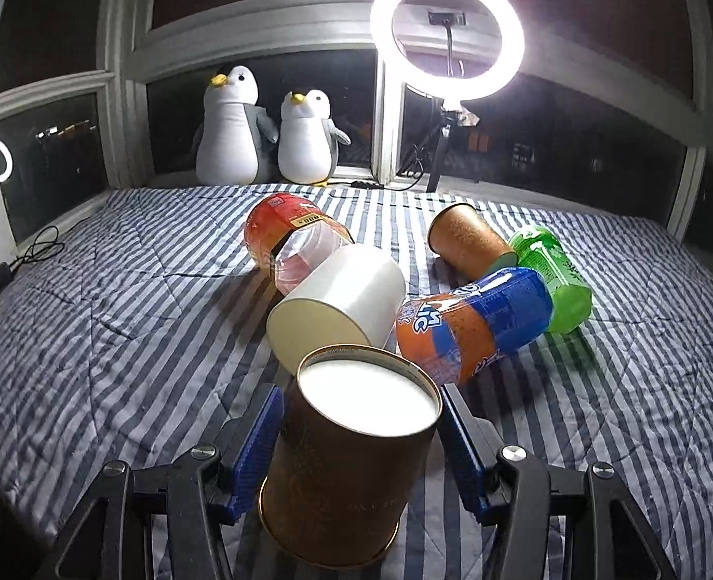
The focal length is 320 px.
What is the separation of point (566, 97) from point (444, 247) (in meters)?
0.605

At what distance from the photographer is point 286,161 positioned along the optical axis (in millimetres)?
626

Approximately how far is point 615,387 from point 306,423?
0.273 meters

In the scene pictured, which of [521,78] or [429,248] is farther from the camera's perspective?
[521,78]

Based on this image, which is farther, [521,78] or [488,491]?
[521,78]

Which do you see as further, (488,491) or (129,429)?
(129,429)

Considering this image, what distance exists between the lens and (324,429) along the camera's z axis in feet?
0.290

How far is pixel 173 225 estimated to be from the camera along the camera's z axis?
1.521 ft

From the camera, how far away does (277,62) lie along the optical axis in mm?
594

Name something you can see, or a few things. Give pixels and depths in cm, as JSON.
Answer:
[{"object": "orange-blue bottle", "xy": [481, 326], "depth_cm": 19.1}, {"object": "brown patterned paper cup", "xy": [346, 471], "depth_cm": 8.8}, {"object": "striped bed cover", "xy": [122, 320], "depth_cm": 26.3}, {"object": "red snack can", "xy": [288, 237], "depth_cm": 25.2}, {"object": "green bottle", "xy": [553, 274], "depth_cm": 25.5}, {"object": "white cup", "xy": [340, 305], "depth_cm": 18.0}]

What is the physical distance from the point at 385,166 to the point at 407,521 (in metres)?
0.673

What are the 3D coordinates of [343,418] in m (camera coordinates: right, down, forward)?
(-0.004, 0.038, 0.089)

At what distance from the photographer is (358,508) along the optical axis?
93 millimetres

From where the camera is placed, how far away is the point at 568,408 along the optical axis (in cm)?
19.3

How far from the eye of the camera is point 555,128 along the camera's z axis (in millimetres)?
587

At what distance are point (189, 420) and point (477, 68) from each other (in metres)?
0.737

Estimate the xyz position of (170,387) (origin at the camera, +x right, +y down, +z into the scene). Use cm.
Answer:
(-14.0, 7.1, 20.2)

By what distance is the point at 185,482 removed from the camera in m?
0.061
